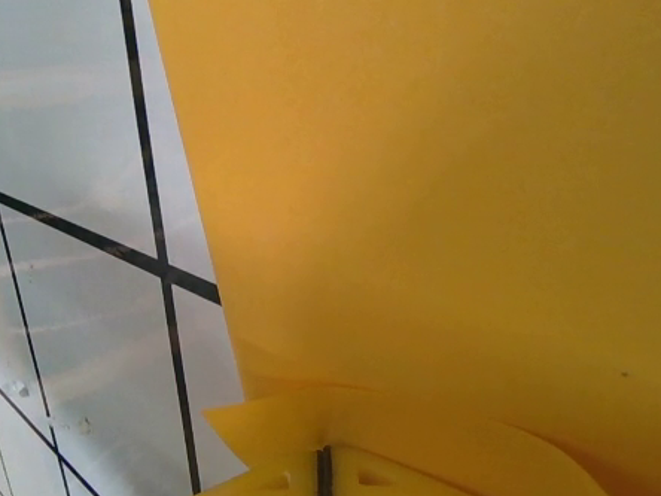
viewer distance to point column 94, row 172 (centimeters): 12.5
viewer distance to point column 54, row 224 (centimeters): 15.1
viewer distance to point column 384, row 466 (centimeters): 8.1
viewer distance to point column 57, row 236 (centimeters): 15.2
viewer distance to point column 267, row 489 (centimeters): 7.6
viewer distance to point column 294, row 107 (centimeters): 7.7
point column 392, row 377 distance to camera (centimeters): 8.0
